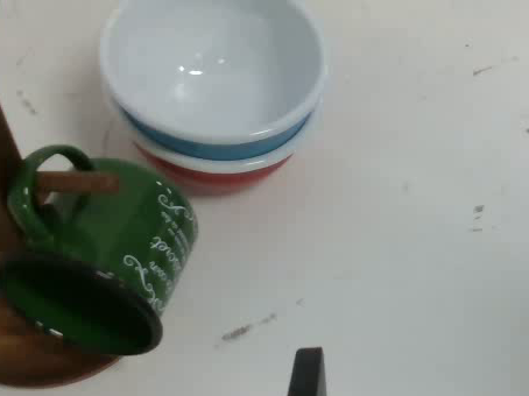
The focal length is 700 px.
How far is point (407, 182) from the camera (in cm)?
57.0
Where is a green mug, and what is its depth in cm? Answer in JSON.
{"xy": [121, 291], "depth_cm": 34.6}
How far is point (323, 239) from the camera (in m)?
0.53
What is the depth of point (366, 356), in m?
0.50
